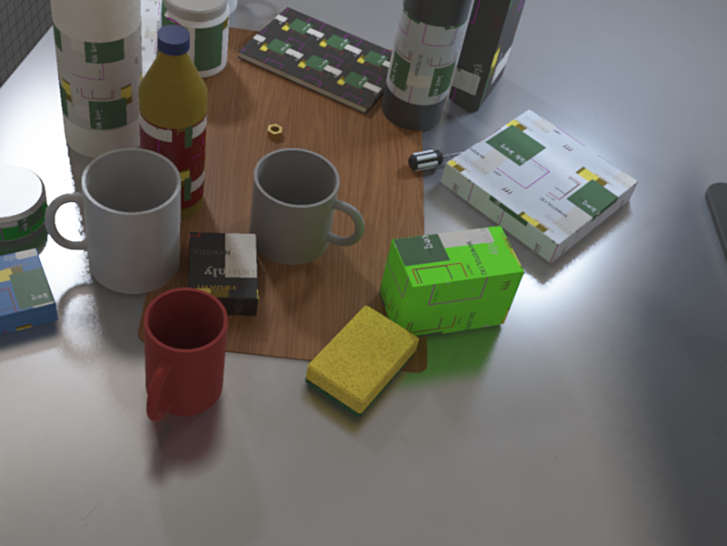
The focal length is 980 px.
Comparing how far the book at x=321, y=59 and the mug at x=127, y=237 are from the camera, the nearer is the mug.
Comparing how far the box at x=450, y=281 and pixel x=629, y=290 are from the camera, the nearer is the box at x=450, y=281.
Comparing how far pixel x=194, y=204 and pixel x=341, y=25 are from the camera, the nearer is pixel x=194, y=204.
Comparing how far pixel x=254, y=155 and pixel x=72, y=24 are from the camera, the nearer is pixel x=72, y=24.
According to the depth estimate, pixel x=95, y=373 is 0.905 metres from the camera.
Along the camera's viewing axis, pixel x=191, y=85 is 0.934 metres out.
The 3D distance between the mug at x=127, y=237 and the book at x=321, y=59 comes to 0.448 metres.
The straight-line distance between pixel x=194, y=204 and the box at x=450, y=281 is 0.295 metres.
